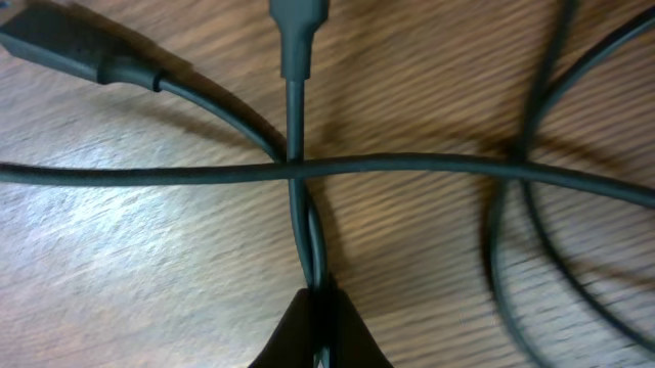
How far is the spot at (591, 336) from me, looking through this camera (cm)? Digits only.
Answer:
9.3
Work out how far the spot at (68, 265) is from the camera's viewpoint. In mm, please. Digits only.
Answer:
103
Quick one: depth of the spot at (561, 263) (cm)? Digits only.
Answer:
8.7
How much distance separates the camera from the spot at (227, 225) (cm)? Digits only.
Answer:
9.6
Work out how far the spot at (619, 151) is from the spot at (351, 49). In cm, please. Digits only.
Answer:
7.3
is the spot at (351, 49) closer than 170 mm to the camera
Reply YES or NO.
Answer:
YES
